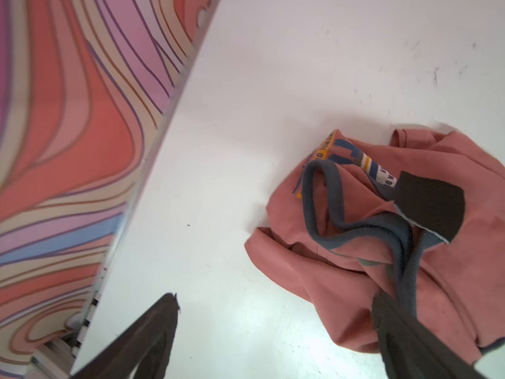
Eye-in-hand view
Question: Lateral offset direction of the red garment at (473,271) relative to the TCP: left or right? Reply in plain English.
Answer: In this image, the red garment at (473,271) sits on the gripper's right.

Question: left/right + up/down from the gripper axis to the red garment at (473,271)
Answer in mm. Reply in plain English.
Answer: The in-plane displacement from the gripper axis to the red garment at (473,271) amounts to 133 mm to the right and 24 mm down.

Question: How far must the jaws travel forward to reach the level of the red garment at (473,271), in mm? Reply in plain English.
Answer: Along the tool axis, the red garment at (473,271) sits beyond the tool tip by 39 mm.

